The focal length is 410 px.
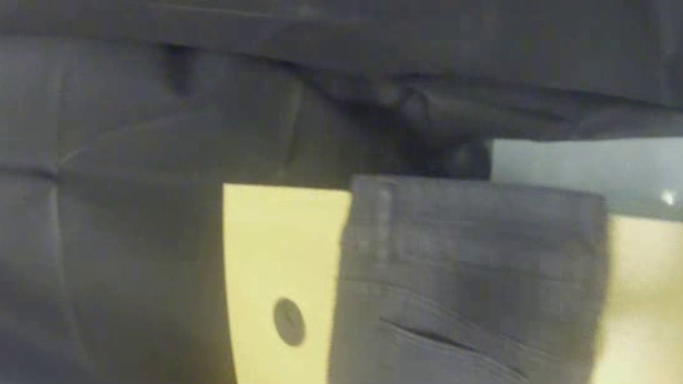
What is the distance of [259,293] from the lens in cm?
38.2

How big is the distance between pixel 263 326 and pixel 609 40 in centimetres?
51.1

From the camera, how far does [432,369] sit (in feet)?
0.680

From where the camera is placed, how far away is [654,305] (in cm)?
13.8

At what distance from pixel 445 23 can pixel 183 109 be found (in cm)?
32.0

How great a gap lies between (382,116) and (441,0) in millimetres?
429

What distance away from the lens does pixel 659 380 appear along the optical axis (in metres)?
0.129

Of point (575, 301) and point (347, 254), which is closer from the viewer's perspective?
point (575, 301)

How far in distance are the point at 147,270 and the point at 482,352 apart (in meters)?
0.418

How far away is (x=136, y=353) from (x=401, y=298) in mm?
404

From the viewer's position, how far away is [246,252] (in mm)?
398

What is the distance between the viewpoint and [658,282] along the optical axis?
0.451 ft

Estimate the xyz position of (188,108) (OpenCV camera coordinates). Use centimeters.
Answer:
(-19.2, -12.1, 47.2)

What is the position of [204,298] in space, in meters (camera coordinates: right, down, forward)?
(-0.183, 0.149, 0.486)

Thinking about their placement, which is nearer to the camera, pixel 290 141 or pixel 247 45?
pixel 247 45

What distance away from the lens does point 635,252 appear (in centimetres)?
14.7

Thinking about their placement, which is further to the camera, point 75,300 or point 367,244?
point 75,300

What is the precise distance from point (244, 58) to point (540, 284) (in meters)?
0.476

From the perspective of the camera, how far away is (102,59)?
38.8 centimetres

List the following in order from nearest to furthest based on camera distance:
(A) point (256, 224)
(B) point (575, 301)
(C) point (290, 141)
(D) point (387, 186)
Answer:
(B) point (575, 301) < (D) point (387, 186) < (A) point (256, 224) < (C) point (290, 141)

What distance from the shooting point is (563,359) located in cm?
14.9

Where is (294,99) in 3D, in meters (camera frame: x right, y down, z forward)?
(-0.072, -0.155, 0.581)

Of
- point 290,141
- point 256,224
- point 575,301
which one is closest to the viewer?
point 575,301
